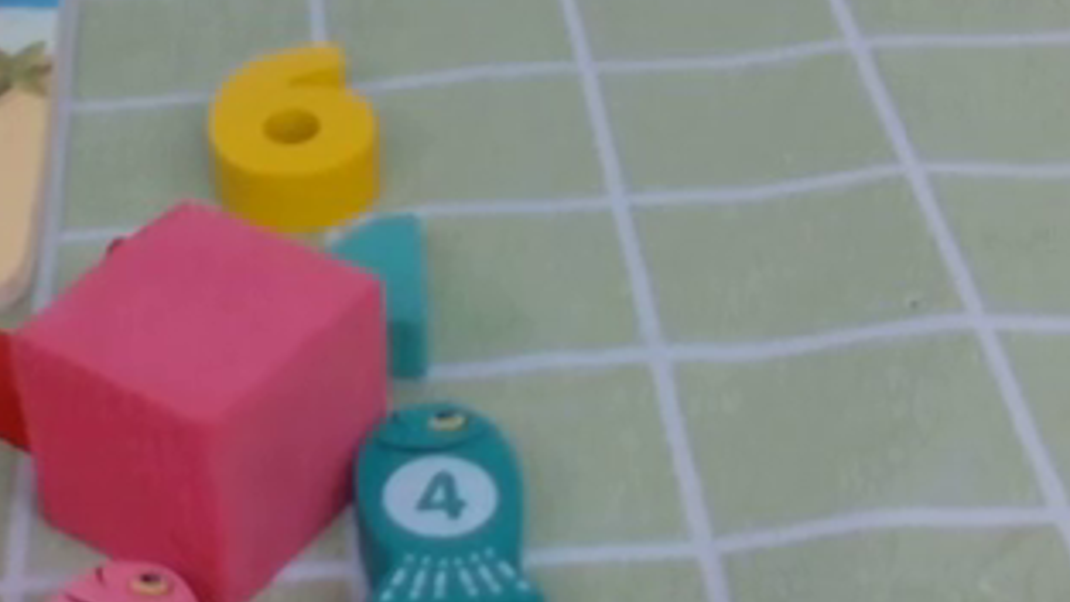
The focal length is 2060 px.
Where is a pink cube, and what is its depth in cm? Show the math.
Pixel: (203, 388)
Edges: (110, 553), (278, 236)
Size in the image = √((278 − 110)² + (553 − 236)²) = 359 px
Actual size ≈ 5.1 cm
Depth = focal length × actual size ÷ size in the image = 2060 × 5.1 ÷ 359 = 29.3 cm
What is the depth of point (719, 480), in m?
0.30
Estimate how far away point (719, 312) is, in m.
0.33
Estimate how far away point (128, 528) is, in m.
0.29
